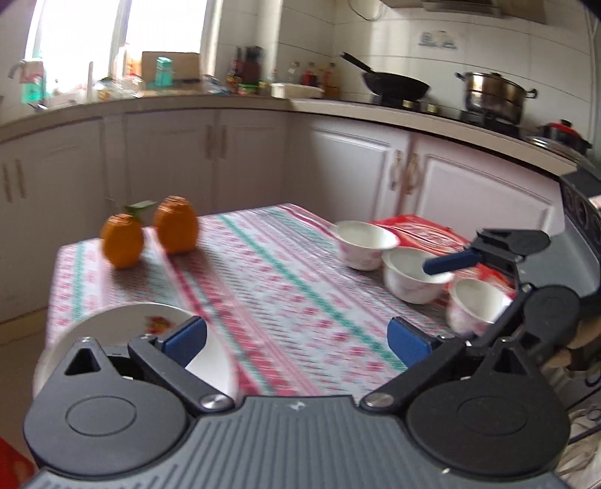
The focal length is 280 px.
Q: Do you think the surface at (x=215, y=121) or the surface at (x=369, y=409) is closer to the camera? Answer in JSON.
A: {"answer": "surface at (x=369, y=409)"}
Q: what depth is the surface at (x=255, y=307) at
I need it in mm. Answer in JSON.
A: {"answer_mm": 351}
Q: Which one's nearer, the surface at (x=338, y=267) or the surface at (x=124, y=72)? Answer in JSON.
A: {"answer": "surface at (x=338, y=267)"}
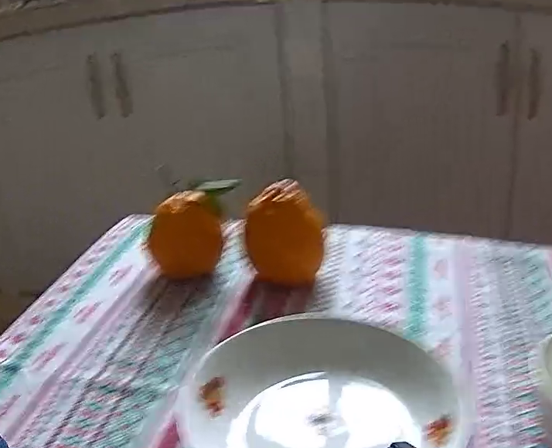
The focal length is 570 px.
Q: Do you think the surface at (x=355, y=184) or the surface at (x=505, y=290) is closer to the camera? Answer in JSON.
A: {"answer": "surface at (x=505, y=290)"}
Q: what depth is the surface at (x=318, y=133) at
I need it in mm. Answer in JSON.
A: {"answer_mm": 1166}
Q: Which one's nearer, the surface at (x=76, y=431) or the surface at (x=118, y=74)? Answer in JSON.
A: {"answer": "surface at (x=76, y=431)"}
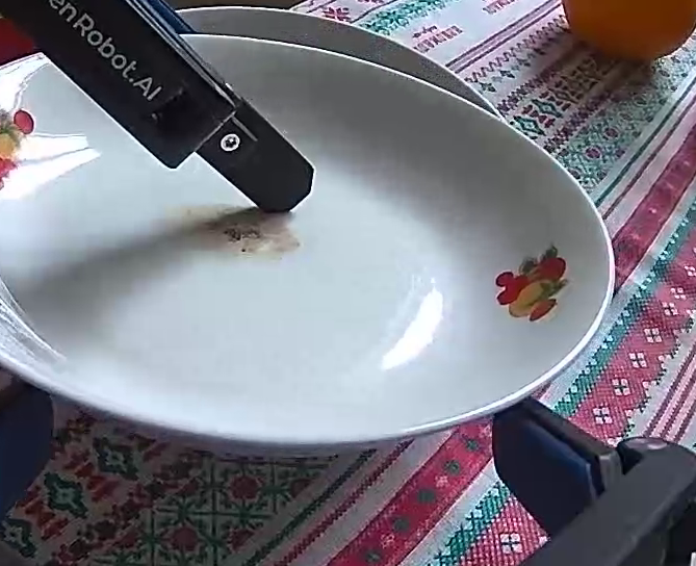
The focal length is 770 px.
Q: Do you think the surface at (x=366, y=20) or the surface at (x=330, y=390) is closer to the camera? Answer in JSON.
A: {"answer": "surface at (x=330, y=390)"}
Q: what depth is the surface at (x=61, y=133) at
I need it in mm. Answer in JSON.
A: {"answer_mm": 191}
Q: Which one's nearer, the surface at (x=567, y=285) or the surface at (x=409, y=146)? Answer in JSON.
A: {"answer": "surface at (x=567, y=285)"}
